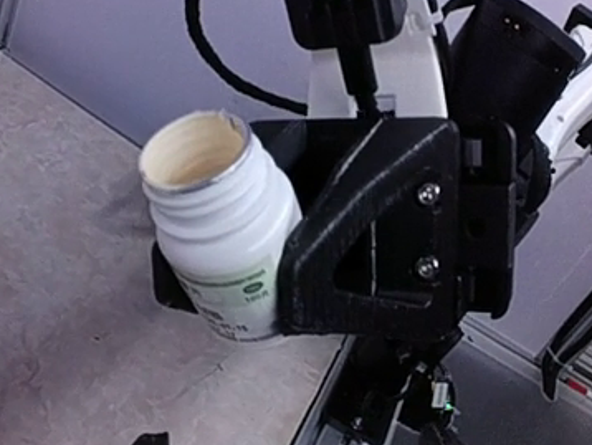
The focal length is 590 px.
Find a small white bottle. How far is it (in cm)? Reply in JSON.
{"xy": [224, 207], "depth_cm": 10.2}
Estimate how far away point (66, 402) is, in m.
0.429
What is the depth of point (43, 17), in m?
0.887
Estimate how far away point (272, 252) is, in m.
0.110
